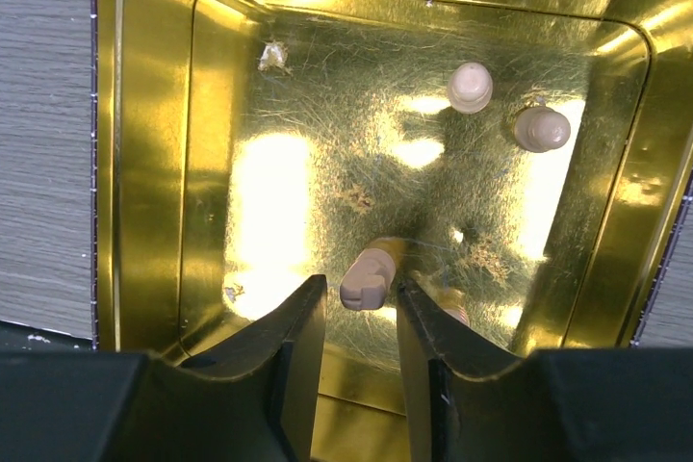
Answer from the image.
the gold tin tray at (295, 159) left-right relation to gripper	Left
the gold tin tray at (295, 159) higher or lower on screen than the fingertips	Higher
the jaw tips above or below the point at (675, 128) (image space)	Below
